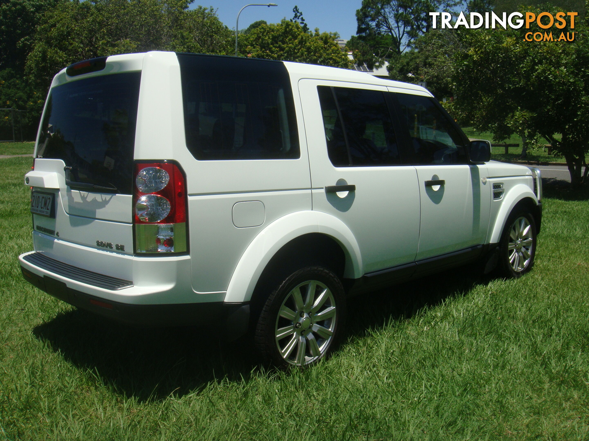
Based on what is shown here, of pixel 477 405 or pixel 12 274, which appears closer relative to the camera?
pixel 477 405

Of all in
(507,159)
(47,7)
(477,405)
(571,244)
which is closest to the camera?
(477,405)

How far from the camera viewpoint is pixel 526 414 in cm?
284

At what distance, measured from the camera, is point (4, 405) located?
9.18 ft

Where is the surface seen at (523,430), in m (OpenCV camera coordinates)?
(1.20, 1.11, 2.71)

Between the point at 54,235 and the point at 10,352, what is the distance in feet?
3.05

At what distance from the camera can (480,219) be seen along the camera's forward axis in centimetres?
462

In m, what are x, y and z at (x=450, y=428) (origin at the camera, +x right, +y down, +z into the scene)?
(0.82, 1.09, 2.70)

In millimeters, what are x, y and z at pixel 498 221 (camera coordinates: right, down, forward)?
(1914, 12, 4844)

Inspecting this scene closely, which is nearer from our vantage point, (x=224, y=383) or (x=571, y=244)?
(x=224, y=383)

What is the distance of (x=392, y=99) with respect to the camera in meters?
4.00

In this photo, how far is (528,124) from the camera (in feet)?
39.3

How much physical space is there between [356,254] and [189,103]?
1504 mm

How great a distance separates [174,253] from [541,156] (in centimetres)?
2676

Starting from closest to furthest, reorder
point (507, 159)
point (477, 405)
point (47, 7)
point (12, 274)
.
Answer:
point (477, 405)
point (12, 274)
point (507, 159)
point (47, 7)

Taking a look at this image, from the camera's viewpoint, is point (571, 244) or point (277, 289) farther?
point (571, 244)

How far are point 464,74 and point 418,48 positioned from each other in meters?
43.2

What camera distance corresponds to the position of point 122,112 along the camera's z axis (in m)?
2.78

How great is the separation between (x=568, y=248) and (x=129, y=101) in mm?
5960

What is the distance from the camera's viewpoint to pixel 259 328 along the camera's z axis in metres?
2.98

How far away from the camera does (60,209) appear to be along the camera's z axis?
3.17 meters

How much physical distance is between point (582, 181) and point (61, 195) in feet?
44.7

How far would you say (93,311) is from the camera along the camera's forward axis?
2.79 metres
